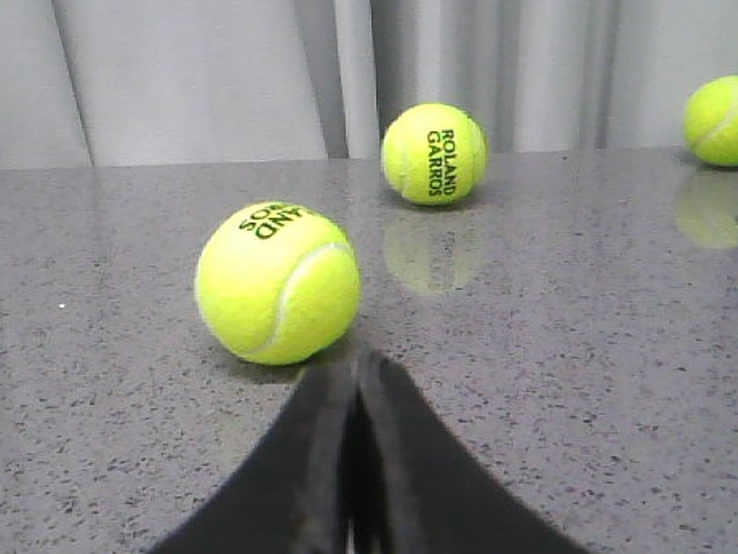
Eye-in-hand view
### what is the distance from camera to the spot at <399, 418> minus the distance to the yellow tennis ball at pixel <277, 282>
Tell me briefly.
Roughly -202mm.

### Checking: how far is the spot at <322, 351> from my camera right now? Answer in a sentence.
It's about 348mm away.

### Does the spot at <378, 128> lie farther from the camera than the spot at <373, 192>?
Yes

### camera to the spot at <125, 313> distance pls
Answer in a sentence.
The spot at <125, 313> sits about 395mm away.

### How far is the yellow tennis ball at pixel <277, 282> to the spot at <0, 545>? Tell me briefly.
Close to 125mm.

